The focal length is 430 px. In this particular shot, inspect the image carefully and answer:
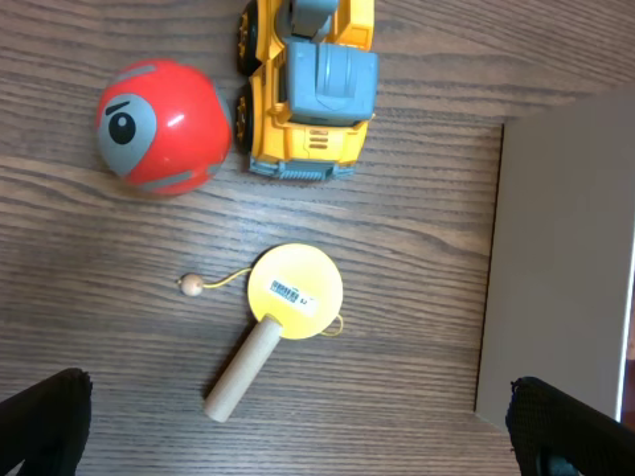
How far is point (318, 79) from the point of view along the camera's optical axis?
0.175 metres

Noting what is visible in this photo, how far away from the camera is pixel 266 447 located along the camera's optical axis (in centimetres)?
23.8

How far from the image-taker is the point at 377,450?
0.259 metres

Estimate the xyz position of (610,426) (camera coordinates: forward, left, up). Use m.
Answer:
(0.070, -0.047, -0.031)

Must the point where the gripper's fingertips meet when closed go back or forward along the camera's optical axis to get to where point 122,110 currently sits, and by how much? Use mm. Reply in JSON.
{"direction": "forward", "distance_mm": 70}

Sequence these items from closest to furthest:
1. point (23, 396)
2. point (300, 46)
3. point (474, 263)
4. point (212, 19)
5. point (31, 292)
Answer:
point (23, 396), point (300, 46), point (31, 292), point (212, 19), point (474, 263)

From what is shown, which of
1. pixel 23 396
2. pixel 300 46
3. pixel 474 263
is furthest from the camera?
pixel 474 263

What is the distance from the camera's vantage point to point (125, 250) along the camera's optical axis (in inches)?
8.44

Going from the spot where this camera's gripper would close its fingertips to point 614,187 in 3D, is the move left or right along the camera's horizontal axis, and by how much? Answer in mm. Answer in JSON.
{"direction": "right", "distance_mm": 141}

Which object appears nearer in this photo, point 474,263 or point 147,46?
point 147,46

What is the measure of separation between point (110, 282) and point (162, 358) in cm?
4.8

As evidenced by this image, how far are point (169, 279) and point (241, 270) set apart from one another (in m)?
0.038

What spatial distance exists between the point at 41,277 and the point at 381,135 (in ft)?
0.649

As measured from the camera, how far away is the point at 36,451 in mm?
76

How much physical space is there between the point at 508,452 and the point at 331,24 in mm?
285

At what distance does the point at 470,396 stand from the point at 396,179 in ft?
0.484

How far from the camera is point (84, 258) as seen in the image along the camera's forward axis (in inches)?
8.21

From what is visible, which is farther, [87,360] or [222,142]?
[87,360]

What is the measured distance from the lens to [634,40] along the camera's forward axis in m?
0.318

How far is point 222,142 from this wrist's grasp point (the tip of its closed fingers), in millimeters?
125

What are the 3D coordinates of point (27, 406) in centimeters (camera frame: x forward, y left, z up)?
(7.2, 5.1, -2.9)

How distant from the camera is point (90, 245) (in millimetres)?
209

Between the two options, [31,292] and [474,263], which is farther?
[474,263]

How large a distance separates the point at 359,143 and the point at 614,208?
0.395 feet

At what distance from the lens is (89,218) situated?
20.9cm

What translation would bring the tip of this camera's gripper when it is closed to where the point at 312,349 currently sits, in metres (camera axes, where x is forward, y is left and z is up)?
(0.151, -0.001, -0.030)

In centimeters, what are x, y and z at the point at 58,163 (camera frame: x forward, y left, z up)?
(20.5, 12.7, 3.7)
